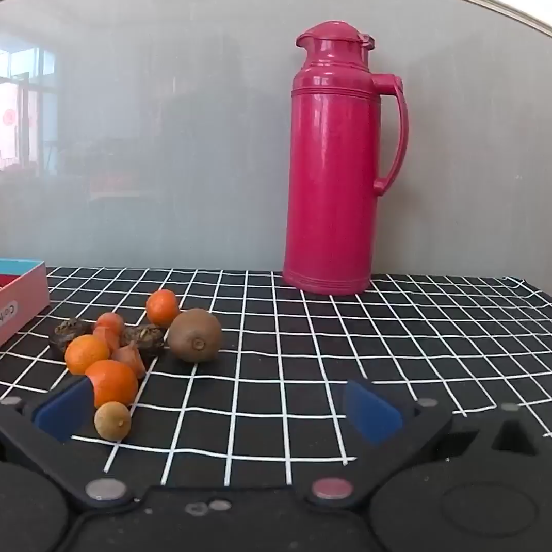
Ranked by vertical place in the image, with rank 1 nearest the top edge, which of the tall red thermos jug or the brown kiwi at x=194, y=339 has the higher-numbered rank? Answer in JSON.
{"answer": "the brown kiwi"}
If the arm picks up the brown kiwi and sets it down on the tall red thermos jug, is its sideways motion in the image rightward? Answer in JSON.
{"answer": "yes"}
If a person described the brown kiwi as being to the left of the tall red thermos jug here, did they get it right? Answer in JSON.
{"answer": "yes"}
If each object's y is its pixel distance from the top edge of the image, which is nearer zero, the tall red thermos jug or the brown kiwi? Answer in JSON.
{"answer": "the tall red thermos jug"}
